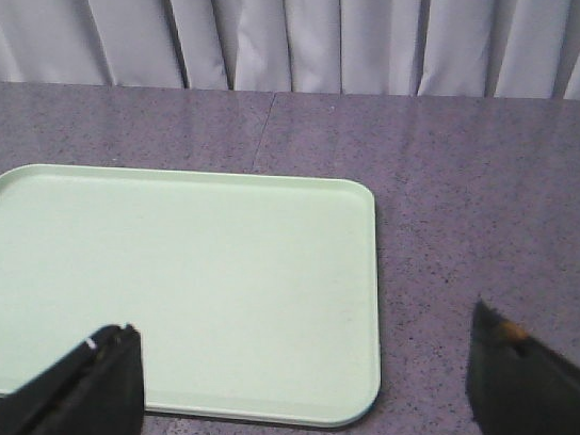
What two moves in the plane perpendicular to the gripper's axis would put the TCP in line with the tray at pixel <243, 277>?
left by 0.043 metres / down by 0.125 metres
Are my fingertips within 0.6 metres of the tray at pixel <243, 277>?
yes
